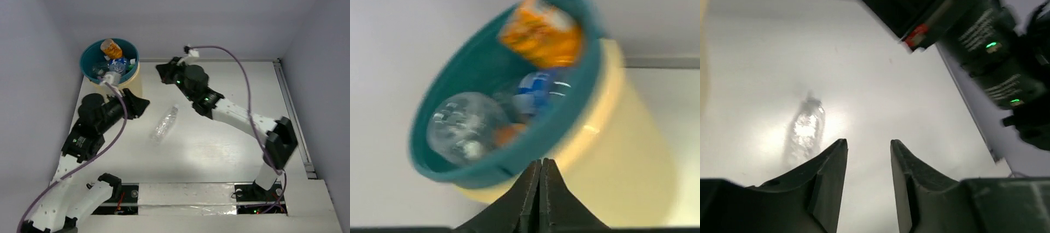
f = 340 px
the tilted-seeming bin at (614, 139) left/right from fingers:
65 mm right
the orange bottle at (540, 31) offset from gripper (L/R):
9 mm left
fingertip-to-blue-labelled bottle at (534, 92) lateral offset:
17 mm left
